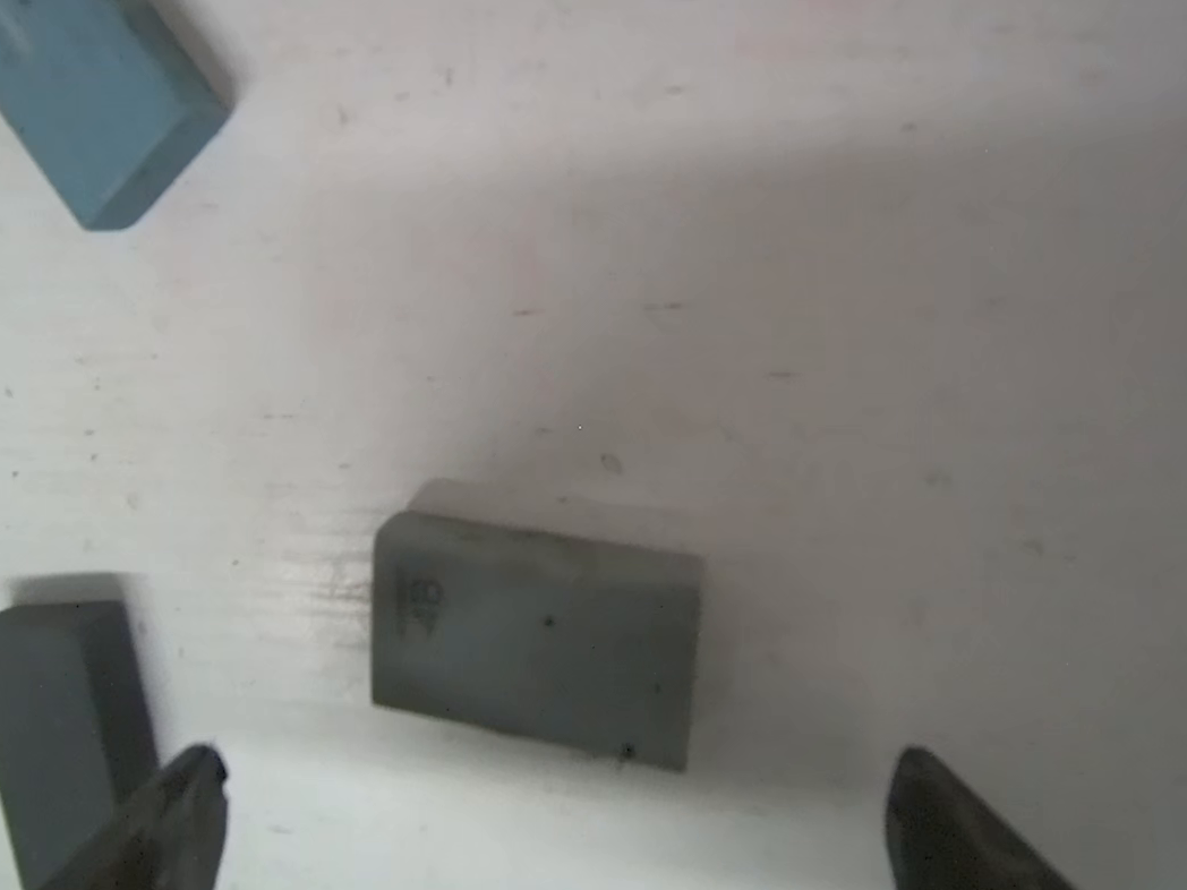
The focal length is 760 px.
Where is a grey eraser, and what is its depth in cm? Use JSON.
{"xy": [538, 636], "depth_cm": 10.0}
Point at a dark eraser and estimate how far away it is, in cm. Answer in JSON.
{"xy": [57, 716], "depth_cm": 12.1}
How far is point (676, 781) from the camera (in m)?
0.109
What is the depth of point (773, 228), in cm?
9.5
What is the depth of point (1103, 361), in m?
0.089
